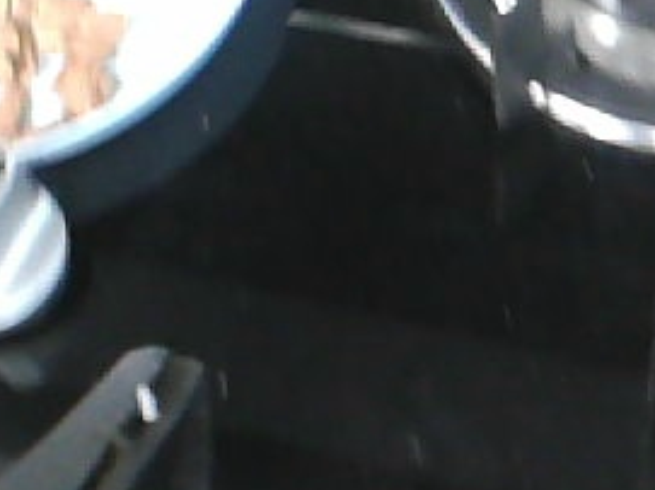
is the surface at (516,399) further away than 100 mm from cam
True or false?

True

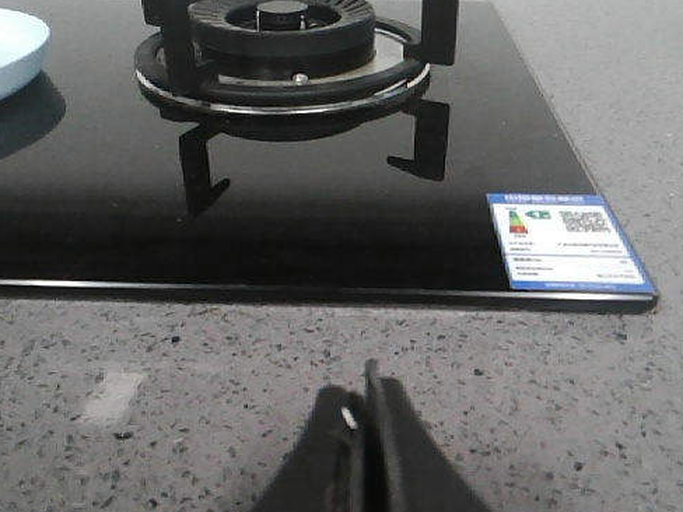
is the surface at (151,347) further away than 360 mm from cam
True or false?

False

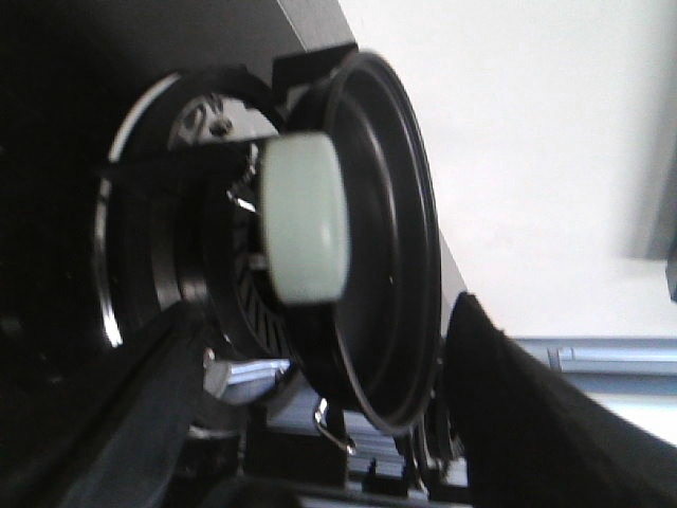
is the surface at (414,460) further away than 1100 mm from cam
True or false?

False

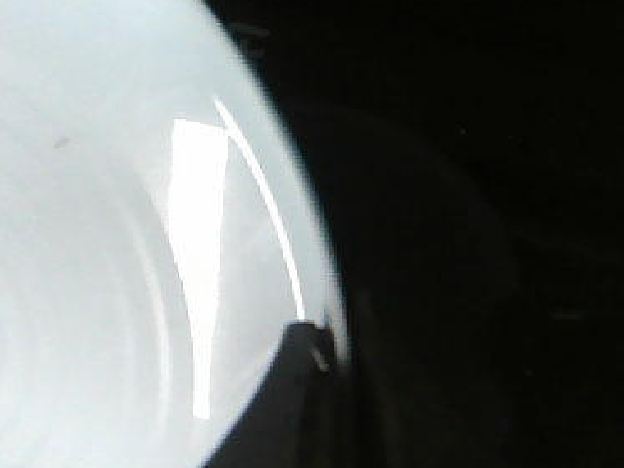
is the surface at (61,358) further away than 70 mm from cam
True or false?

True

